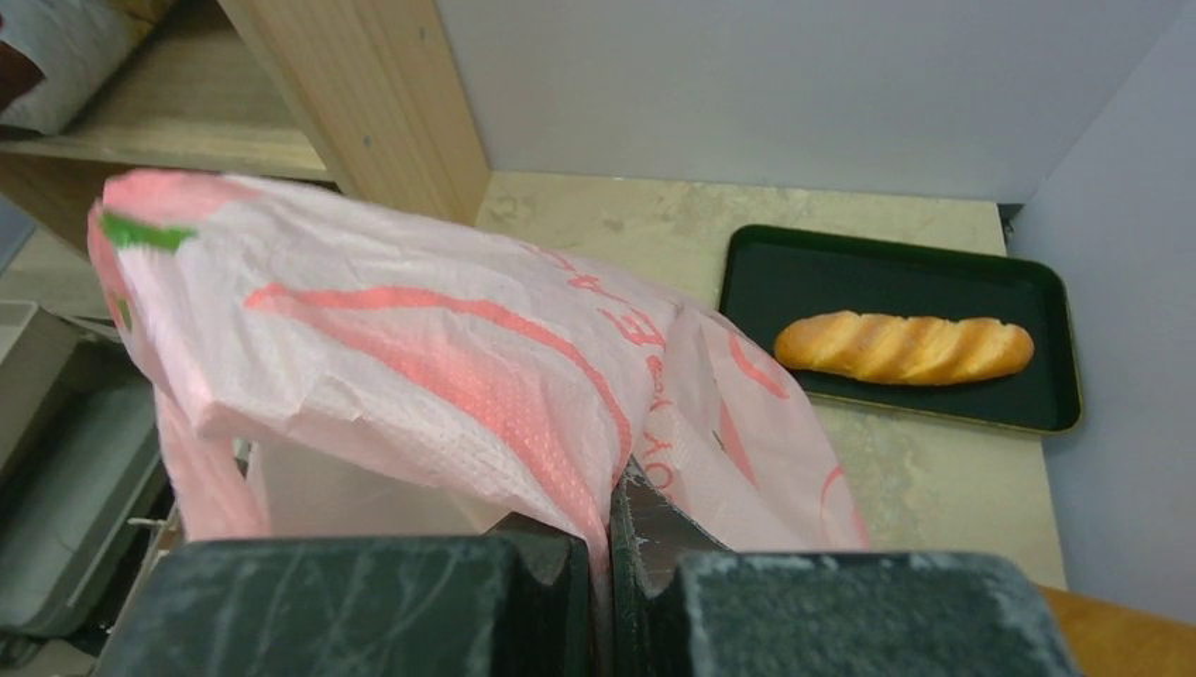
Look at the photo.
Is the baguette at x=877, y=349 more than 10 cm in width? nope
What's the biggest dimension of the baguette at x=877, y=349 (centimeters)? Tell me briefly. around 21.9 cm
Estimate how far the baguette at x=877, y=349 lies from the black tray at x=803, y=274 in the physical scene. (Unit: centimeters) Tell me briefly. It's about 11.9 cm.
